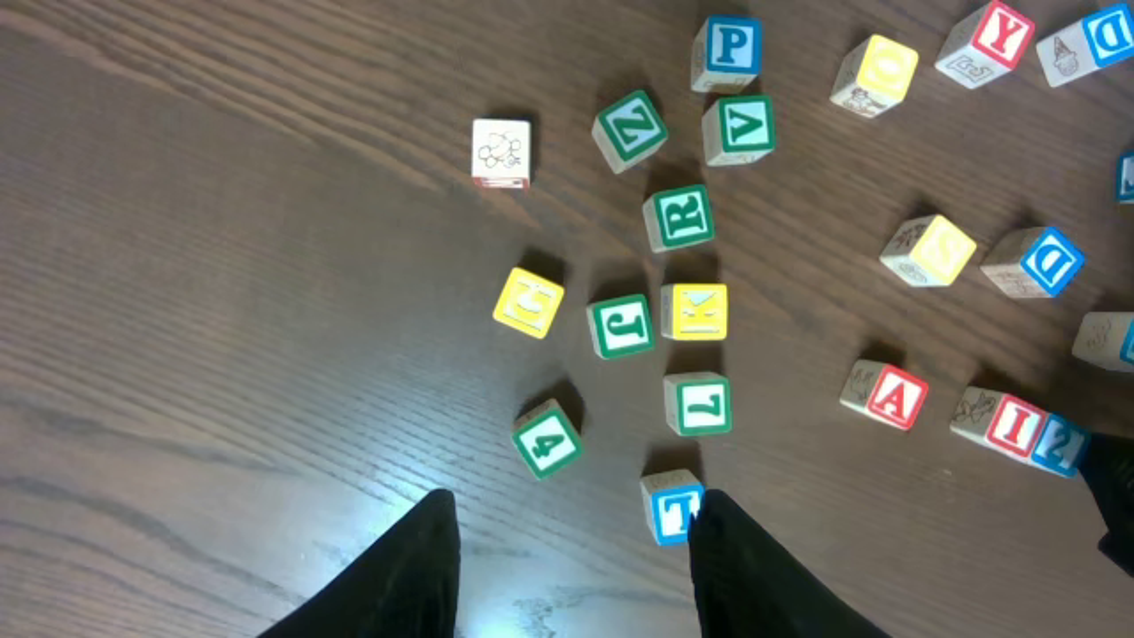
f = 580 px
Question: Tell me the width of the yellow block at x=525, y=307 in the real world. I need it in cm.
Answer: 3.0

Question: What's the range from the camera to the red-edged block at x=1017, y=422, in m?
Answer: 0.327

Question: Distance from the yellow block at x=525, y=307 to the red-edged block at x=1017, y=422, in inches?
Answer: 11.4

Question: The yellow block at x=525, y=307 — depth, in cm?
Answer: 30.6

